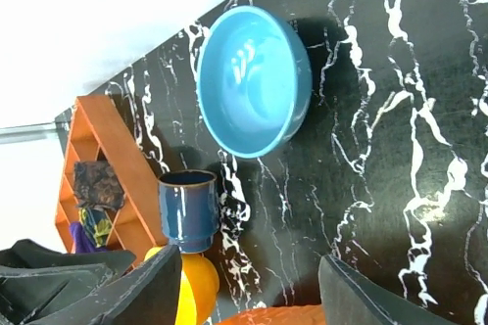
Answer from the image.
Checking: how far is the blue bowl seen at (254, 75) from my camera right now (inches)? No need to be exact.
13 in.
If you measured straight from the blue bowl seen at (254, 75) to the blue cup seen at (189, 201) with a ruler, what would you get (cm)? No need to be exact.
14 cm.
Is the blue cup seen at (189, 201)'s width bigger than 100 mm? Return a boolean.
False
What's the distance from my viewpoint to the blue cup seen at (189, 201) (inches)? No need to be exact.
16 in.
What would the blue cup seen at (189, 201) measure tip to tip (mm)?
94 mm.
